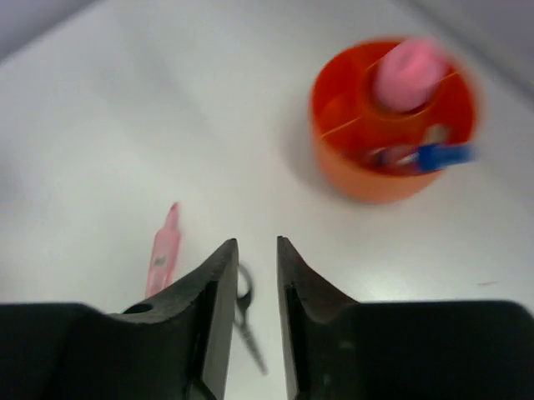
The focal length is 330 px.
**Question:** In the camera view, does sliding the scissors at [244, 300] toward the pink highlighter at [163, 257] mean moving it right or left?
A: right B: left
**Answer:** B

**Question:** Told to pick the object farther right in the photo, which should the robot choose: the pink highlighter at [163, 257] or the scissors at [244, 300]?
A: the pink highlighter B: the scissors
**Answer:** B

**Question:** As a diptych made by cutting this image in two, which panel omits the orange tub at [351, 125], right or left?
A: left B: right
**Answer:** A

